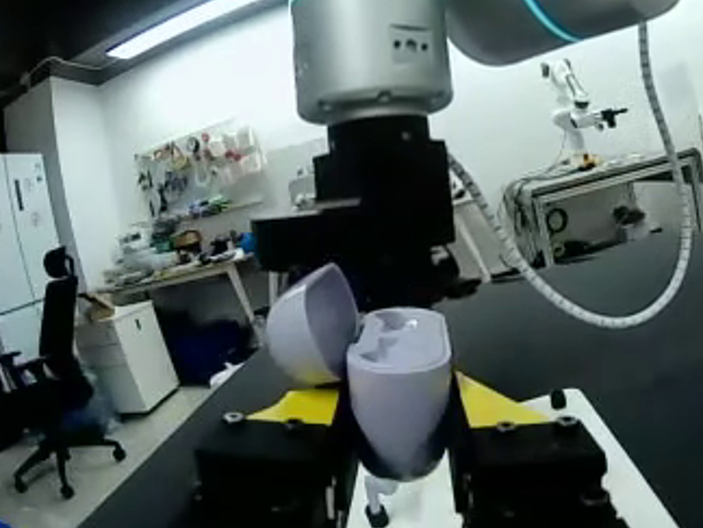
Between the spot at (680, 140) and the spot at (205, 11), the more distant from the lens is the spot at (205, 11).
In the real scene, the spot at (680, 140) and the spot at (658, 177) are separated by 0.50 meters, point to point.
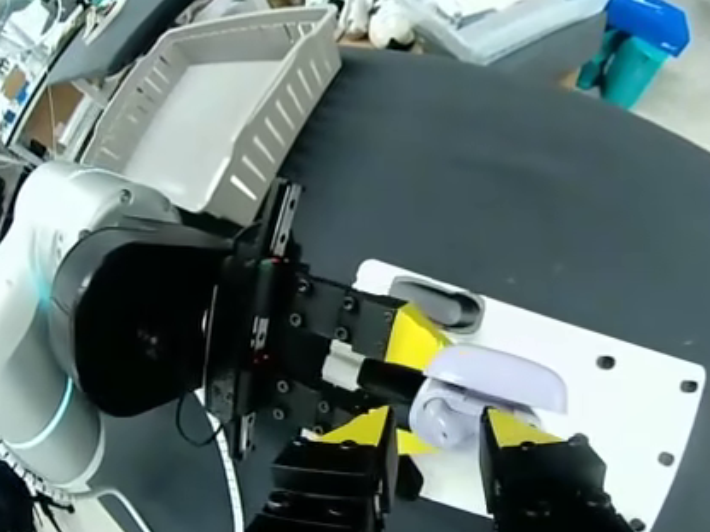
Between the spot at (333, 62) and the spot at (541, 500), the more distant from the lens is the spot at (333, 62).
In the real scene, the spot at (669, 384) and the spot at (598, 75) are separated by 1.27 meters, point to point.
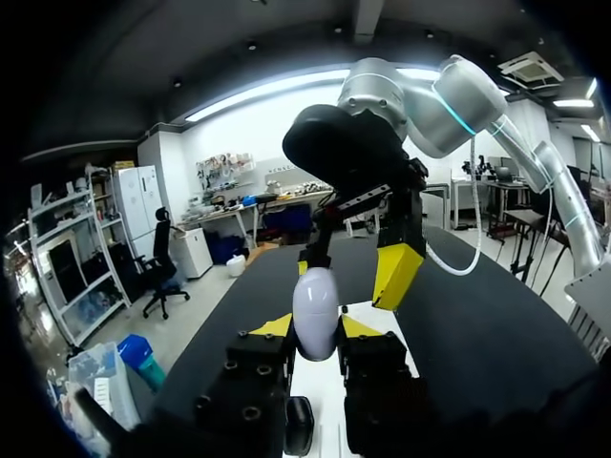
Between the spot at (259, 164) and the spot at (196, 290), the more distant from the lens is the spot at (259, 164).
In the real scene, the spot at (316, 218) and the spot at (259, 164) are separated by 3.15 meters, point to point.
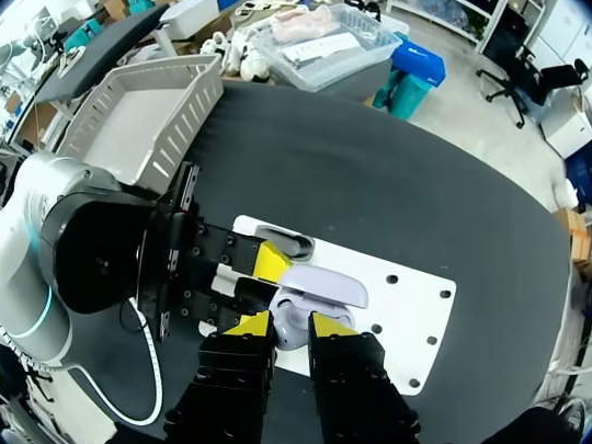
Between the spot at (282, 81) and the spot at (439, 91), the more distant from the lens is the spot at (439, 91).
In the real scene, the spot at (168, 390) and the spot at (259, 215) are separated by 0.29 meters, point to point.
